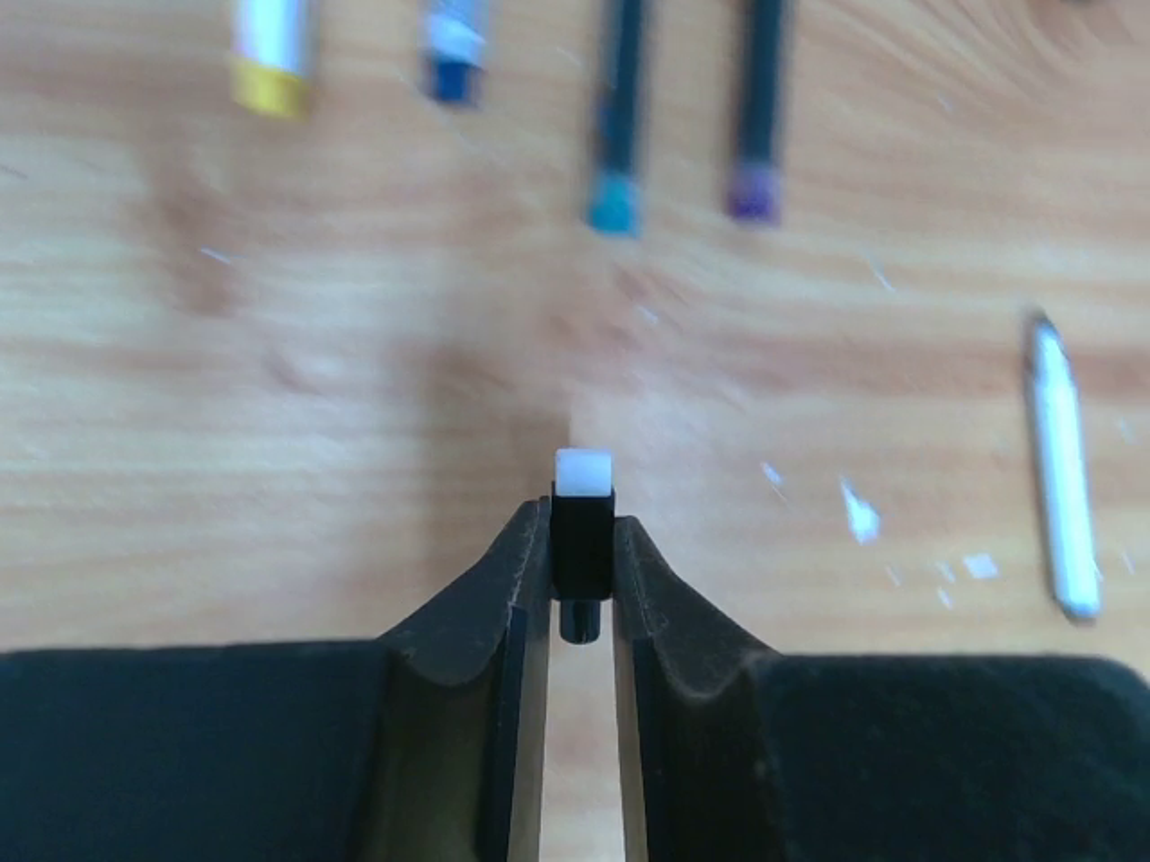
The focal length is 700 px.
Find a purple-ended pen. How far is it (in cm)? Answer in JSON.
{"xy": [755, 115], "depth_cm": 15.0}
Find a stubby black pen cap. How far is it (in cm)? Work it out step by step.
Position in the image: (577, 546)
Edge pixels: (582, 449), (582, 643)
Size in the image = 643 − 449 = 194 px
Physical size ≈ 4.1 cm
Distance = focal length × physical size ÷ size in the image = 700 × 4.1 ÷ 194 = 14.8 cm
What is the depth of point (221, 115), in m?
0.138
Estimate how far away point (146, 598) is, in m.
0.155
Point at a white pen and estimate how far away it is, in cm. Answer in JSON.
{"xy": [1061, 471], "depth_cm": 18.2}
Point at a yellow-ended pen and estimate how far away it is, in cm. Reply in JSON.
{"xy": [272, 63], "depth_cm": 13.0}
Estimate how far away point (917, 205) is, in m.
0.168
